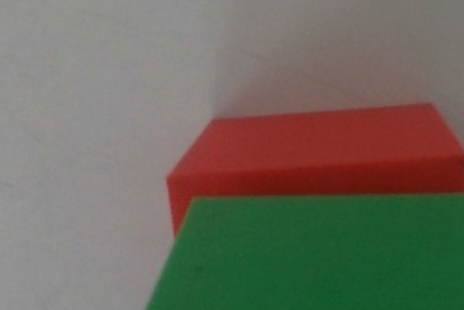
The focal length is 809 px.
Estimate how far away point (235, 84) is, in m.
0.180
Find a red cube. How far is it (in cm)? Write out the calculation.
Location: (321, 160)
Opposite edges: (167, 180), (456, 139)
Span in pixels = sqrt((456 - 167)^2 + (180 - 139)^2) = 292 px
Real span ≈ 5.5 cm
Depth = focal length * real span / span in pixels = 809 * 5.5 / 292 = 15.2 cm
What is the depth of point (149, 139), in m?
0.182
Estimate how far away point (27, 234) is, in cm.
18.6
